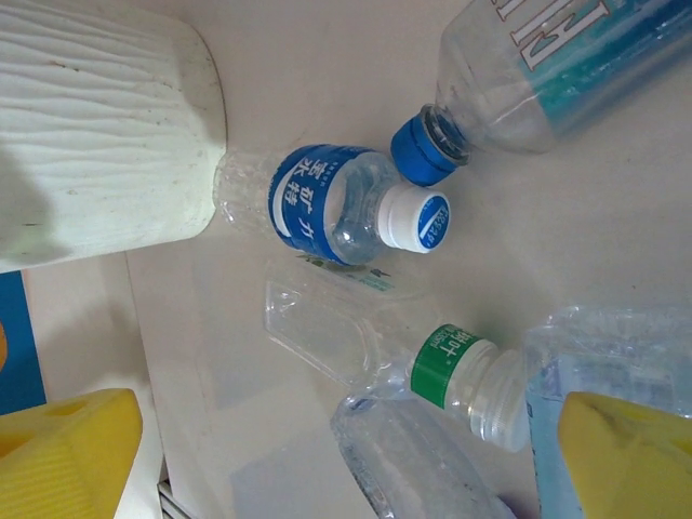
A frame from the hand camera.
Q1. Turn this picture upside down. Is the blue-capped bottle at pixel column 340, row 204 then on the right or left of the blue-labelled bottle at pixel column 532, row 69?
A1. right

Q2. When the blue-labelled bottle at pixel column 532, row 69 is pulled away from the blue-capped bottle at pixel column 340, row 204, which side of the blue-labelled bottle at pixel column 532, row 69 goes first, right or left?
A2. right

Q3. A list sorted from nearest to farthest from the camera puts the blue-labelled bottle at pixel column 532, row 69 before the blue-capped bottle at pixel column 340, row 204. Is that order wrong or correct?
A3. correct

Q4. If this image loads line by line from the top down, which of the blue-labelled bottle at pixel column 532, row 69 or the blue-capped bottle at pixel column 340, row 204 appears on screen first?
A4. the blue-labelled bottle

